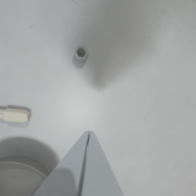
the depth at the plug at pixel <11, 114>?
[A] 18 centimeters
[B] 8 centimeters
A
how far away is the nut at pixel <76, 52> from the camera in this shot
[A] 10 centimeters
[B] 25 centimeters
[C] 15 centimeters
C
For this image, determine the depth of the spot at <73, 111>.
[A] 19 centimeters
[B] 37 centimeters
A
